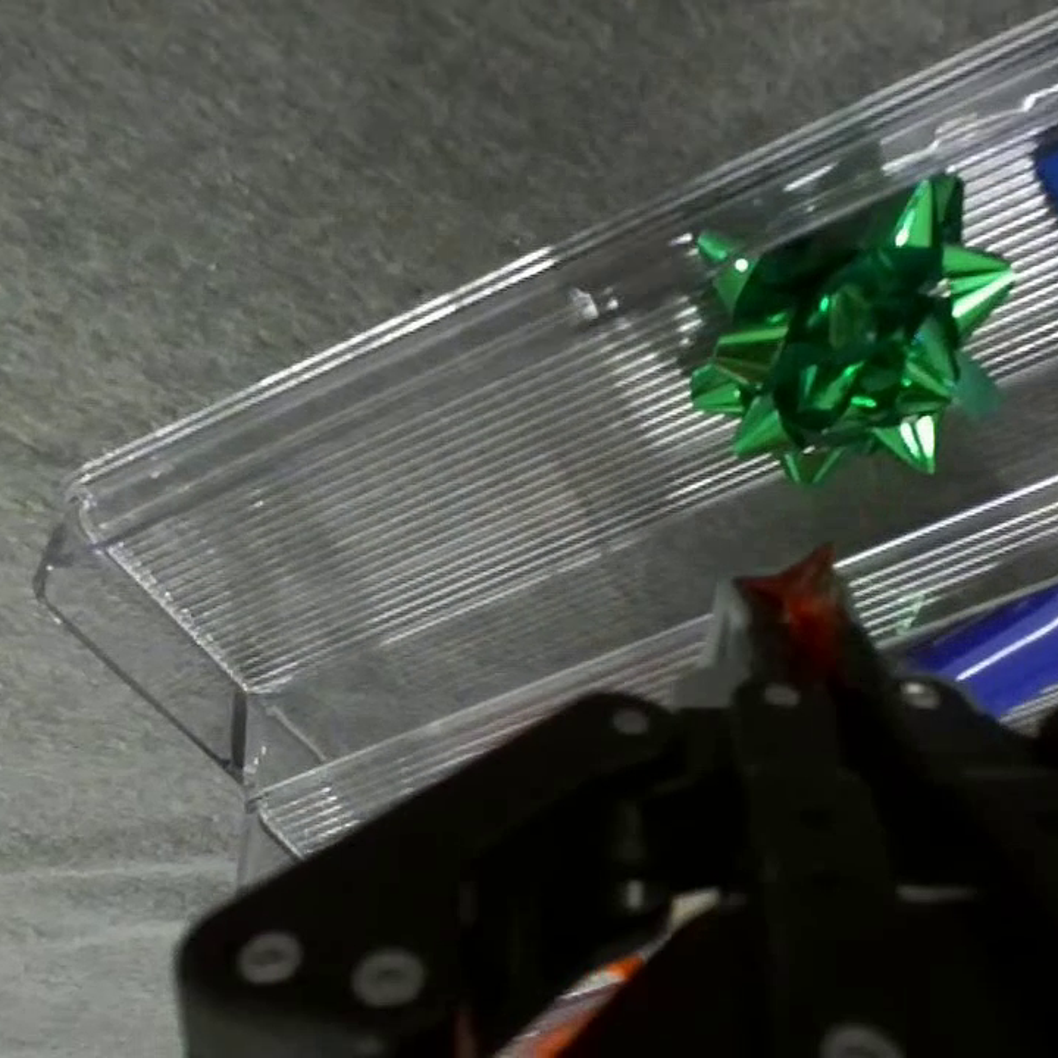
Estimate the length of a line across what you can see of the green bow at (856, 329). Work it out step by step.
Real size ~ 5.8 cm
Endpoints: (711, 343), (988, 318)
Apparent size = sqrt((988 - 711)**2 + (343 - 318)**2) = 278 px
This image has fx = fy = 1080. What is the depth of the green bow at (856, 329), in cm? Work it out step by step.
Distance from the camera = focal length * real size / apparent size = 1080 * 5.8 / 278 = 22.5 cm
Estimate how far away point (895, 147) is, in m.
0.219
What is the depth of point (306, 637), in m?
0.285
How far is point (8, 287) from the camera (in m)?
0.217
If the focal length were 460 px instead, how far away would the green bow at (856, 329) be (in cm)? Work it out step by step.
Distance from the camera = focal length * real size / apparent size = 460 * 5.8 / 278 = 9.6 cm
